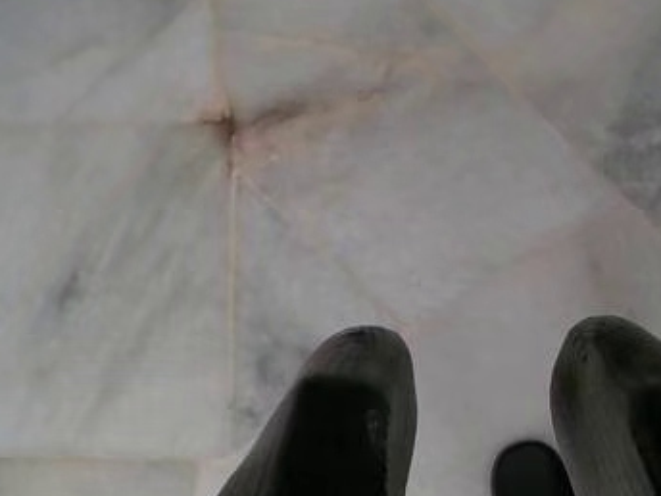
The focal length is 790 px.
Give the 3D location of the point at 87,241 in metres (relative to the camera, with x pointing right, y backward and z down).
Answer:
(-0.233, -0.783, -0.005)

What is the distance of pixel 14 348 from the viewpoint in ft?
2.54

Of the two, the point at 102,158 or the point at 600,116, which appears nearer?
the point at 600,116

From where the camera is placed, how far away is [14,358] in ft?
2.54

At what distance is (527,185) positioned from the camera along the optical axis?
0.70 meters

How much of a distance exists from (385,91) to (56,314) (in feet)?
1.25

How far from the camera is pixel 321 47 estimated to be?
77.5 centimetres

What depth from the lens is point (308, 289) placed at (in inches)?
28.61

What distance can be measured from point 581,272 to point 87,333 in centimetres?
46.8

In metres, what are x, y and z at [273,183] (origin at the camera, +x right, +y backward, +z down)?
(-0.052, -0.755, -0.060)

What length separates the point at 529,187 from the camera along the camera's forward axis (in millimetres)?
704

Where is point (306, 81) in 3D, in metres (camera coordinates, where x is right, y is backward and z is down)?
(-0.021, -0.771, -0.160)

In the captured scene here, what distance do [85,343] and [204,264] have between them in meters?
0.14

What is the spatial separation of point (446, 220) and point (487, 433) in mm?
199

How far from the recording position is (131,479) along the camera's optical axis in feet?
2.38

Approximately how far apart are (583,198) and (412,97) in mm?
189

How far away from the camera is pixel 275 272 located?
0.74 metres

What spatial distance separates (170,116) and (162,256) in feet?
0.46

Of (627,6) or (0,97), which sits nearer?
(627,6)

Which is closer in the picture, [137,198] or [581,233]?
[581,233]

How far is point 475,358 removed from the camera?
683 mm
